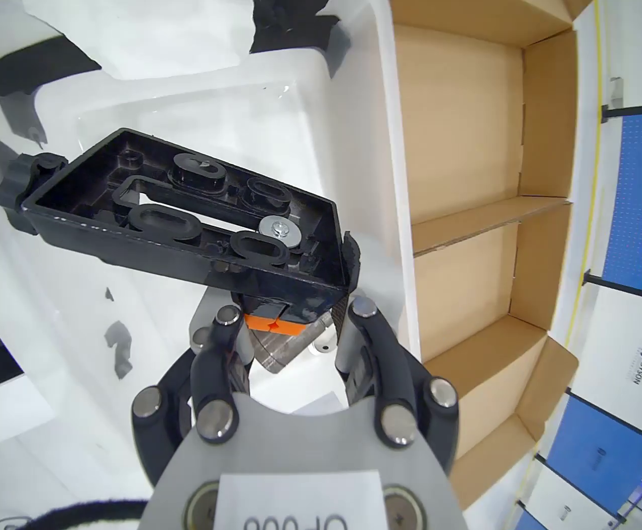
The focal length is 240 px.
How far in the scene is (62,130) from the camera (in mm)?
139

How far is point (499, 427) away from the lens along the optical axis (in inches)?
17.69

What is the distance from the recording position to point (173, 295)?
0.653ft

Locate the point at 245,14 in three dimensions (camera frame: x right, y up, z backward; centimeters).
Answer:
(-5.7, 18.9, -16.2)

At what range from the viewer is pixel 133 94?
0.495ft

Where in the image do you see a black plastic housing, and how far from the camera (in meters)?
(186,221), 0.085 meters

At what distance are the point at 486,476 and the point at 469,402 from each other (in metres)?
0.214

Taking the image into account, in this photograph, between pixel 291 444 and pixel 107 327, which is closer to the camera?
pixel 291 444

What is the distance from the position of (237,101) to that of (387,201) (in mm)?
141

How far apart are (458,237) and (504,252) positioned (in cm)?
21.6

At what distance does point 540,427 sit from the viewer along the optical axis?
1.417 ft

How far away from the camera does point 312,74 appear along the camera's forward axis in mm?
195

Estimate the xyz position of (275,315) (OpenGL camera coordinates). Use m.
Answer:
(-0.021, -0.023, -0.109)

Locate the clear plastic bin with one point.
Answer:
(393,149)

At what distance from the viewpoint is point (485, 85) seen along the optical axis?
0.275 m

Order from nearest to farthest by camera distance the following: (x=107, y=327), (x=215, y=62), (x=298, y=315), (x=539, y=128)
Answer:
(x=298, y=315) < (x=107, y=327) < (x=215, y=62) < (x=539, y=128)

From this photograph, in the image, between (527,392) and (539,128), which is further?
(527,392)

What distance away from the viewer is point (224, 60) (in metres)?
0.167

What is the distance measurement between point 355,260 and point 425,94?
0.248 m
